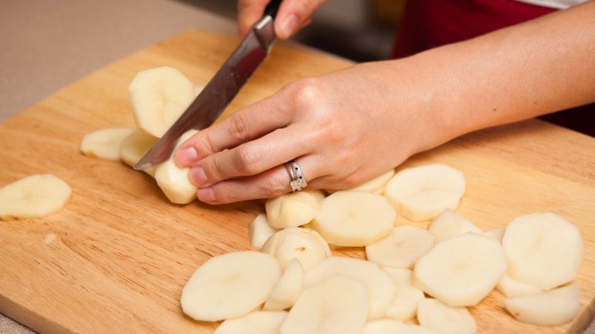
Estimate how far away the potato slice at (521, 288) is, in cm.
66.6
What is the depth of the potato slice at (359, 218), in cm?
70.8
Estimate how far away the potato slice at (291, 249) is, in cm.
68.6
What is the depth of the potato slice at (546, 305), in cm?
65.0
